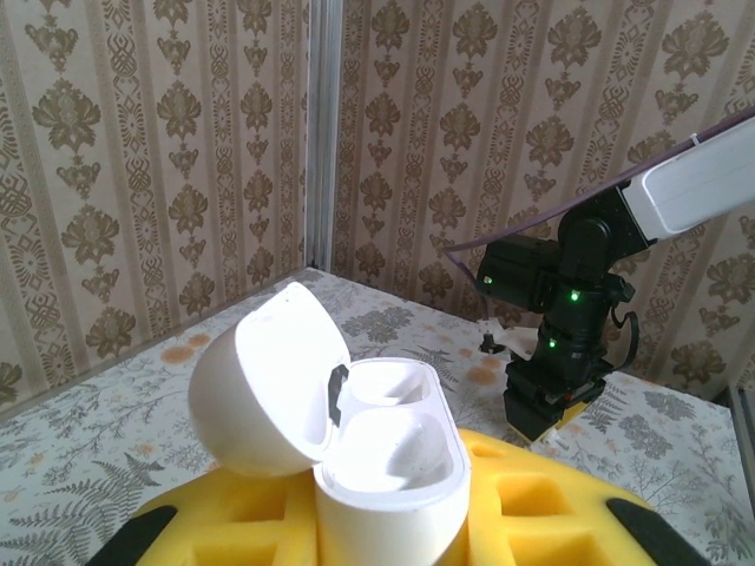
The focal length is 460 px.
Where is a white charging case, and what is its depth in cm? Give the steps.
Pixel: (281, 403)
Edge pixels: (236, 325), (451, 540)
Apparent span = √((451 − 236)² + (540 − 325)²) = 304 px
True span ≈ 3.8 cm
Distance from the camera = focal length × true span / apparent span = 460 × 3.8 / 304 = 5.8 cm
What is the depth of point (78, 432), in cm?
47.4
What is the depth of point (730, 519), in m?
0.450
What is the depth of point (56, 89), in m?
0.471
